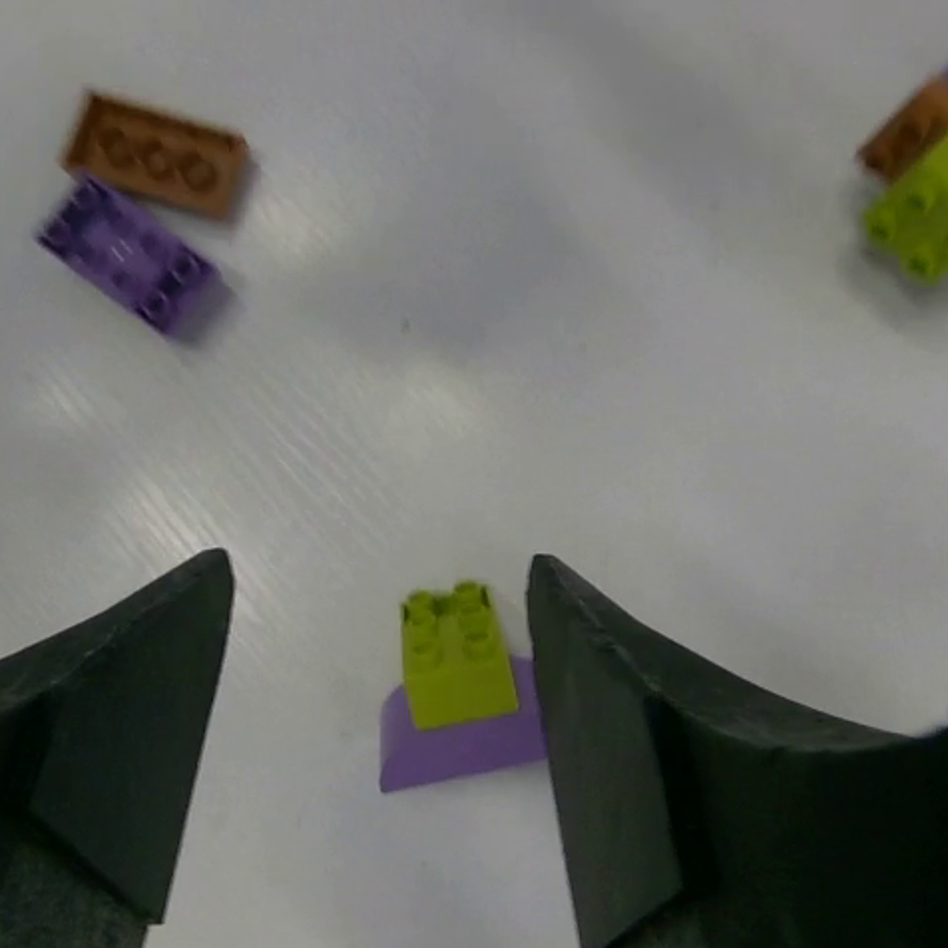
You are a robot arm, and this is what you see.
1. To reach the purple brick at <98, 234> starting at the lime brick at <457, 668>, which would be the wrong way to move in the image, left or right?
Right.
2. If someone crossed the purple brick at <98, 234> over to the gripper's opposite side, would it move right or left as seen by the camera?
Right.
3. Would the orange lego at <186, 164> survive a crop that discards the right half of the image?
Yes.
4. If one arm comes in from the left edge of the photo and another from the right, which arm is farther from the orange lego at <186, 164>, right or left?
Right.
